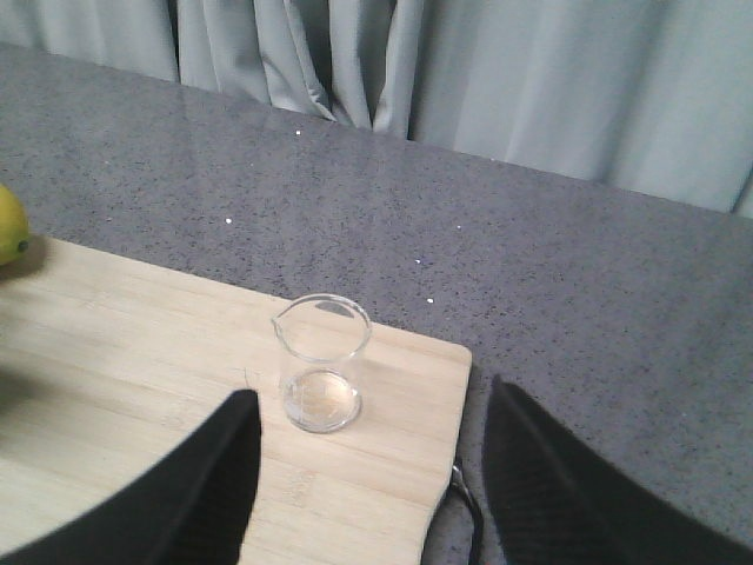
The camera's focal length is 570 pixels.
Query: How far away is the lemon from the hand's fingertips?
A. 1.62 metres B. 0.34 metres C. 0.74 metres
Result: B
